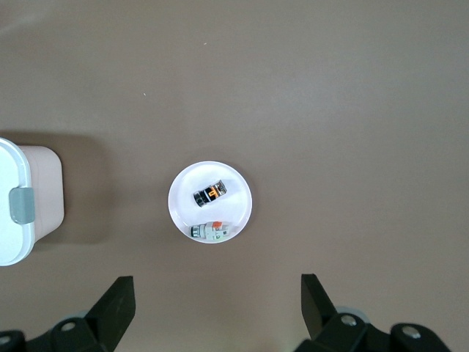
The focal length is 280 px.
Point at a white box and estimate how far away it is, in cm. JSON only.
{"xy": [11, 213], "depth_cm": 49.3}
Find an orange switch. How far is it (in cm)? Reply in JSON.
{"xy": [210, 193], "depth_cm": 59.6}
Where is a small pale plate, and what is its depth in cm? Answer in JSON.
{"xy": [234, 193], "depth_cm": 63.0}
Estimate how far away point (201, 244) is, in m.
0.656
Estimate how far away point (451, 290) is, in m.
0.641
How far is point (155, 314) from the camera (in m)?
0.688
